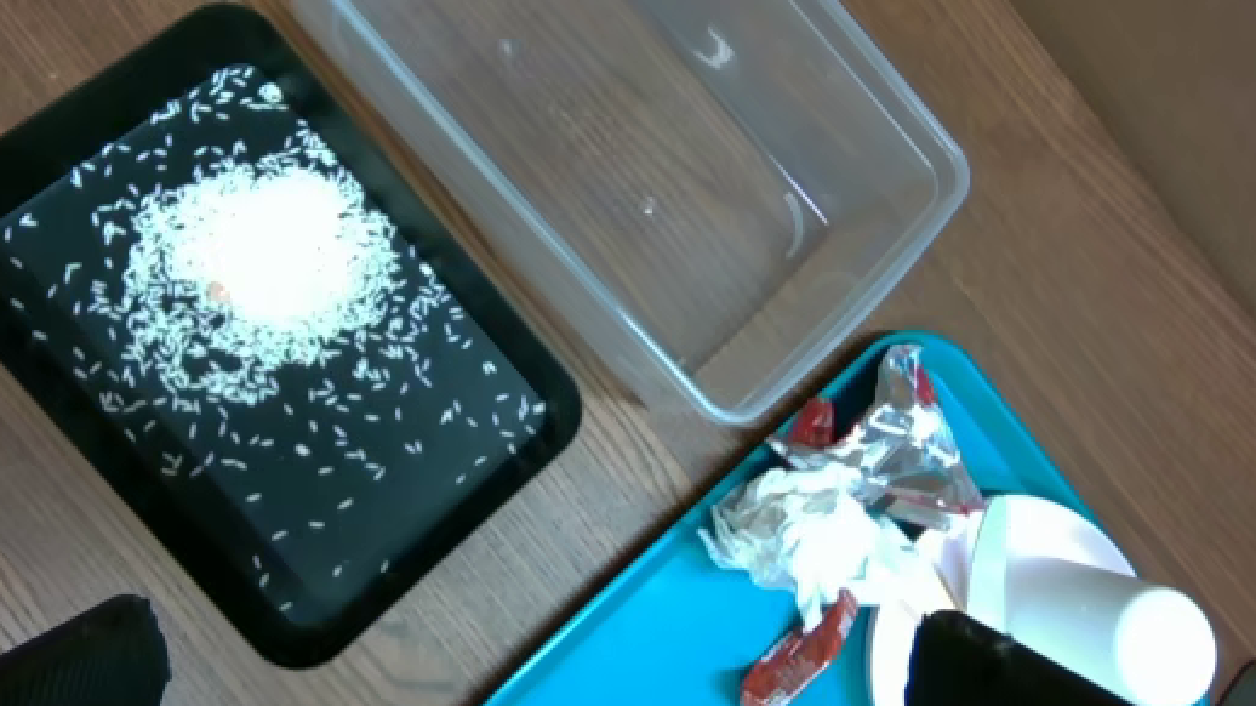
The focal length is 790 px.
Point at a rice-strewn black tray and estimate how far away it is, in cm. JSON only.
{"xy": [311, 484], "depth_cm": 38.7}
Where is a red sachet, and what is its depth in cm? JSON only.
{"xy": [796, 661], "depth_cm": 40.8}
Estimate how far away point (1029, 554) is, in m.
0.43
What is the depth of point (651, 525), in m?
0.42
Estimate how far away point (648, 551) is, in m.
0.40
